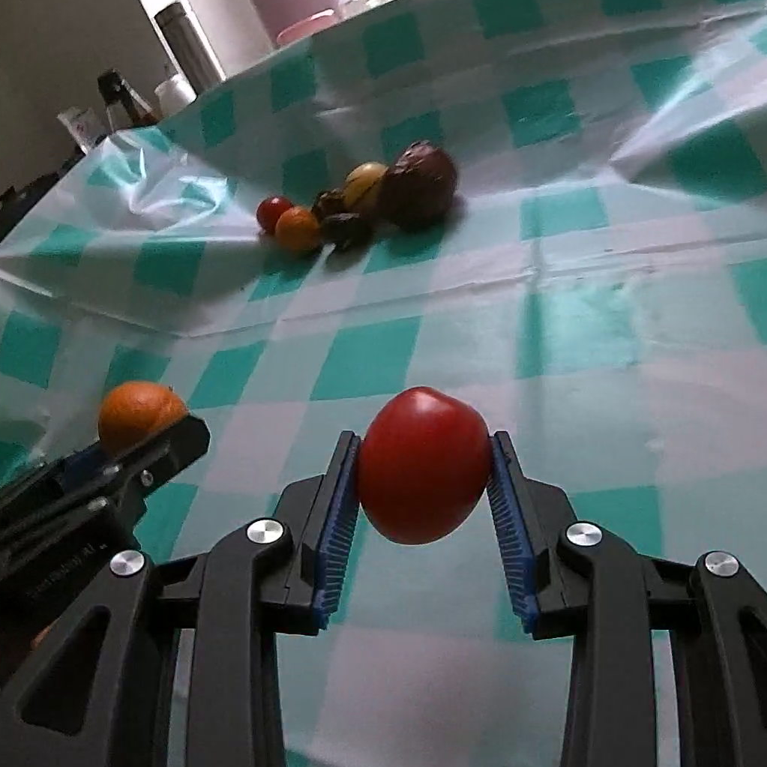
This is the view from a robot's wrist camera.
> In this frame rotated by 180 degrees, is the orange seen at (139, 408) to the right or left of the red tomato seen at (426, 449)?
right
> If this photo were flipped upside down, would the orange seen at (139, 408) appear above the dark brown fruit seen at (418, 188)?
yes
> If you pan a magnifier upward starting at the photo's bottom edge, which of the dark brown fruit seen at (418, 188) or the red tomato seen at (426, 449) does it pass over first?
the red tomato
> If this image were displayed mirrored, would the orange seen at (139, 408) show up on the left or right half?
right
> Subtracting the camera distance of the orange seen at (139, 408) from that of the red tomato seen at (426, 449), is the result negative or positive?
negative
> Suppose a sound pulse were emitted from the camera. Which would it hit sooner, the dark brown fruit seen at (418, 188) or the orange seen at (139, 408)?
the orange
